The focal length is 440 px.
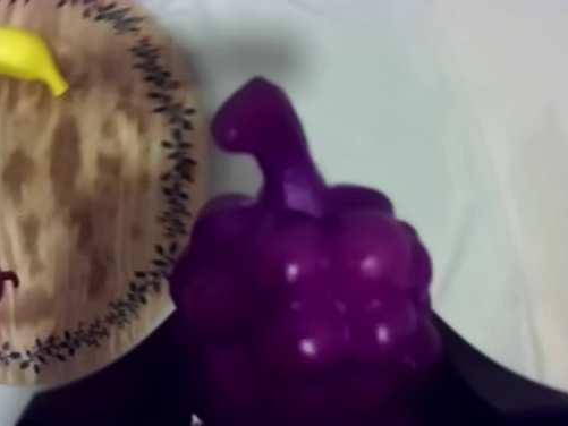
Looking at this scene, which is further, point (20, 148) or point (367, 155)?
point (367, 155)

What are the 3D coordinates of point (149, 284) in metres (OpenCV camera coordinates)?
(-0.094, 0.050, 0.294)

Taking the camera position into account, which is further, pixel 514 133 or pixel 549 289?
pixel 549 289

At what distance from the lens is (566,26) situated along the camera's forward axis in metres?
0.282

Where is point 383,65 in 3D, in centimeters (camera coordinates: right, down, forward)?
(8.2, -12.4, 34.8)

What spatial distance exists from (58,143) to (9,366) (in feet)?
0.543

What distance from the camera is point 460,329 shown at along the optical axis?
1.295 feet

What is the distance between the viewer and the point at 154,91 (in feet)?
0.946

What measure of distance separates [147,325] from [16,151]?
0.155 m

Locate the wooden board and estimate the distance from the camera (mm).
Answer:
[61, 170], 278 mm

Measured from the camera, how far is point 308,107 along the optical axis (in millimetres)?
330

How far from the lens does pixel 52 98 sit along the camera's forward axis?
27.2 centimetres

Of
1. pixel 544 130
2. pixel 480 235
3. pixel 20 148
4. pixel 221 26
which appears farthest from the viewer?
pixel 480 235

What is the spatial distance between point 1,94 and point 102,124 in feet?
0.274

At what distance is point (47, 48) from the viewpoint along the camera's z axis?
0.839ft

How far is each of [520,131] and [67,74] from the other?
38.5 centimetres

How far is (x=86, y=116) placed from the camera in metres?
0.281

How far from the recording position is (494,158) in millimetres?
390
